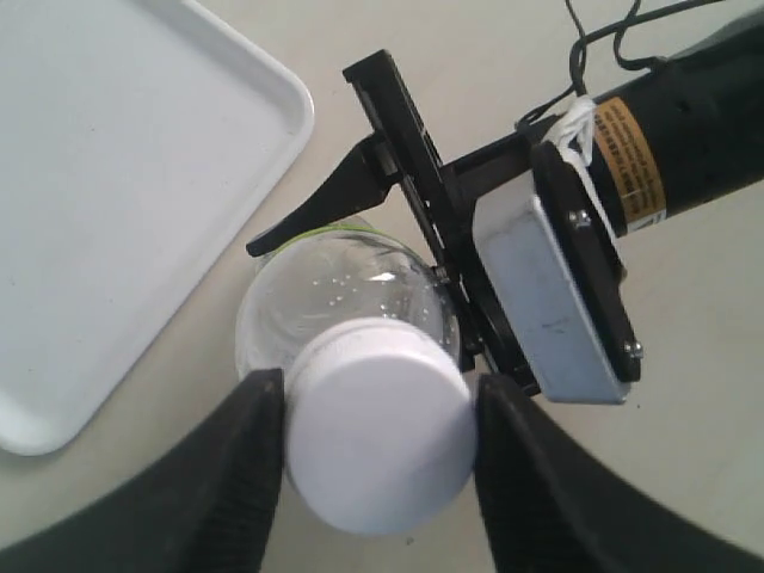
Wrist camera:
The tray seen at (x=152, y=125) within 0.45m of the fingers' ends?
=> yes
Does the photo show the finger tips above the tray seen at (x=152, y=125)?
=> no
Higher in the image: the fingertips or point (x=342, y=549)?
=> the fingertips
